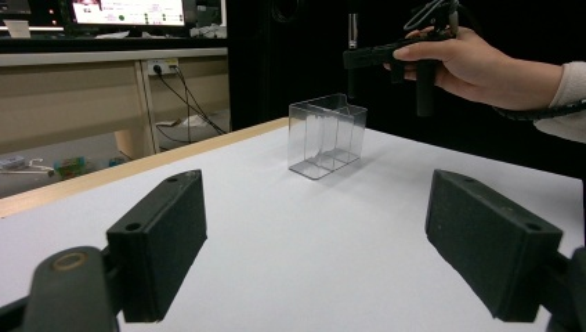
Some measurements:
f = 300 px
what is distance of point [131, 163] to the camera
Approximately 20.1 in.
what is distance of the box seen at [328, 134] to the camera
Approximately 16.8 in.
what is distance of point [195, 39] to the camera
Approximately 47.8 in.
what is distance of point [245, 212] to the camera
Approximately 14.3 in.
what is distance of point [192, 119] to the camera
Approximately 78.8 in.
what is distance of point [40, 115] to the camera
Approximately 49.7 in.
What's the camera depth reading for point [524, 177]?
Approximately 18.5 in.
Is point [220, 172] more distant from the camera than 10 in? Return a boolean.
True
